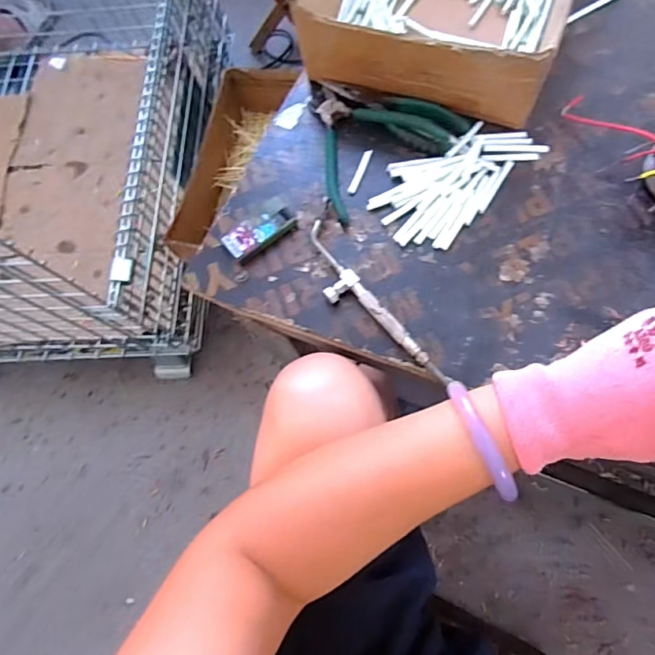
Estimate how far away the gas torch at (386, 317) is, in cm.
41.1
